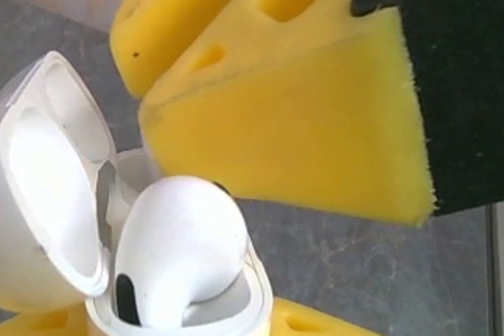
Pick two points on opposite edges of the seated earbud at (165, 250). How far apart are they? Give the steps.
True size ≈ 1.4 cm
Edges: (118, 240), (241, 268)
Apparent size = √((241 − 118)² + (268 − 240)²) = 126 px
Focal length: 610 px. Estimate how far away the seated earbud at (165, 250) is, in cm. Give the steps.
Depth = focal length × true size / apparent size = 610 × 1.4 / 126 = 6.8 cm
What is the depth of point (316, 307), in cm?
46.4
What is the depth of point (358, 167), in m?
0.08
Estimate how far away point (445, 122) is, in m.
0.07
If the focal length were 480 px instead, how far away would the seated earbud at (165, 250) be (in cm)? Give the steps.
Depth = focal length × true size / apparent size = 480 × 1.4 / 126 = 5.3 cm
